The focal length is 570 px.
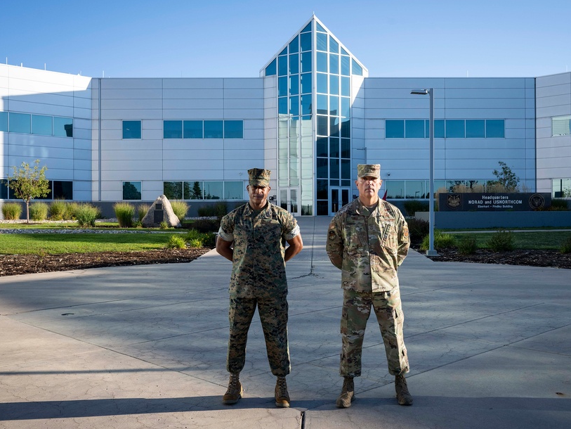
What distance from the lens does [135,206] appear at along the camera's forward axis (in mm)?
46792

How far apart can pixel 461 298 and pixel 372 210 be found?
548cm

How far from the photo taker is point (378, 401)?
181 inches

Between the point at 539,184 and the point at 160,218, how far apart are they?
3258cm

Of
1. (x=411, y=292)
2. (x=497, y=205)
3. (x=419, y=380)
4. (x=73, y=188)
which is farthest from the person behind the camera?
(x=73, y=188)

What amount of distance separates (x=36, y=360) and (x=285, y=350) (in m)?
2.84

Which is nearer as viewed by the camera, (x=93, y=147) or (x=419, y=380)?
(x=419, y=380)

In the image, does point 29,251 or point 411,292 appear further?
point 29,251

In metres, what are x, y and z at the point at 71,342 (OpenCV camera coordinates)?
(-2.47, 1.47, 6.68)

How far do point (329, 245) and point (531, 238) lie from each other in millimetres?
19561

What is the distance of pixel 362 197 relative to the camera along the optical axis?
15.5 feet

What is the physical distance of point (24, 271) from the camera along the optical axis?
13.5 metres

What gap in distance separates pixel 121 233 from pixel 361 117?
1083 inches

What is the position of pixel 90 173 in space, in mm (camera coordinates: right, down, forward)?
(-16054, -3380, 47709)

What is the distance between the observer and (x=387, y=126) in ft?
157

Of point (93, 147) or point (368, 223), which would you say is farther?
point (93, 147)

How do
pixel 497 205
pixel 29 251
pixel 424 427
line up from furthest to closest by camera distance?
pixel 497 205 > pixel 29 251 > pixel 424 427

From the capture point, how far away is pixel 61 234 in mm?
24509

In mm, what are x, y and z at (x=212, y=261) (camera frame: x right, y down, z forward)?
(-2020, 1295, 15887)

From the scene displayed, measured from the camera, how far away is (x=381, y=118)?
4778 cm

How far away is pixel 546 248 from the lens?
17.8 metres

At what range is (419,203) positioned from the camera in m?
42.5

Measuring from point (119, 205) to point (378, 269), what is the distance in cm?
2958
